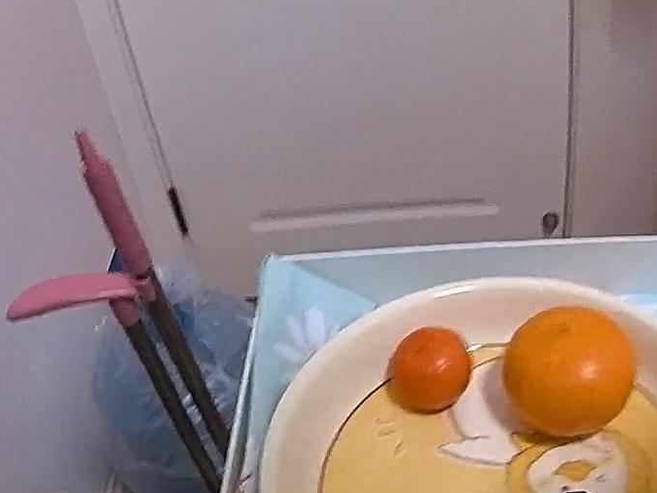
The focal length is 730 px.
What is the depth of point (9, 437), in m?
0.916
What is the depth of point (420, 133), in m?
1.283
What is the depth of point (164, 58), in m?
1.204
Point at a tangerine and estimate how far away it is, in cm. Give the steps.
Position in the image: (570, 363)
Edges: (569, 306), (569, 436)
Apparent size = 436 - 306 = 130 px
Real size ~ 5.6 cm
Distance = focal length * real size / apparent size = 730 * 5.6 / 130 = 31.4 cm
